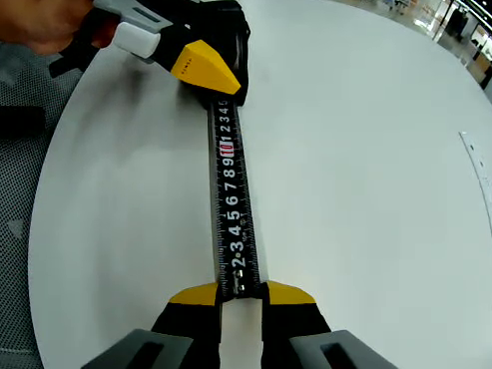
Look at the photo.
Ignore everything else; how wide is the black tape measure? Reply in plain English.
About 2.2 cm across.
